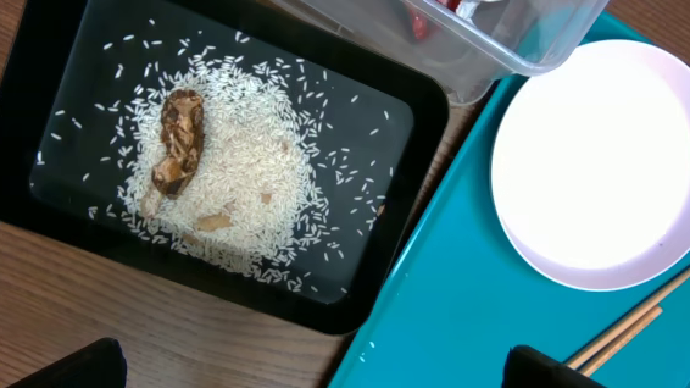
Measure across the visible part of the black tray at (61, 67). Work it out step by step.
Physical span ≈ 27.1 cm
Opposite edges: (6, 69), (409, 210)
Span in pixels = sqrt((409 - 6)^2 + (210 - 69)^2) = 427 px
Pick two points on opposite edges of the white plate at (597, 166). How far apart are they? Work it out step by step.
Physical span ≈ 18.6 cm
Opposite edges: (597, 43), (597, 289)
Span in pixels = 289 - 43 = 246 px
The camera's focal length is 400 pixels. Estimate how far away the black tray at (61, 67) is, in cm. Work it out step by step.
Distance = focal length * physical span / span in pixels = 400 * 27.1 / 427 = 25.4 cm
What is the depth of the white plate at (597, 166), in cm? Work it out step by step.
Distance = focal length * physical span / span in pixels = 400 * 18.6 / 246 = 30.2 cm
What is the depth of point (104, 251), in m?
0.264
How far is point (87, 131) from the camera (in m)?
0.280
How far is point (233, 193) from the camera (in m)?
0.289
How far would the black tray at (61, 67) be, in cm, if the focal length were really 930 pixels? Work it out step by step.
Distance = focal length * physical span / span in pixels = 930 * 27.1 / 427 = 59.0 cm
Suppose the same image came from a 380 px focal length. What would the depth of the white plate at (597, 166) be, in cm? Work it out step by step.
Distance = focal length * physical span / span in pixels = 380 * 18.6 / 246 = 28.7 cm
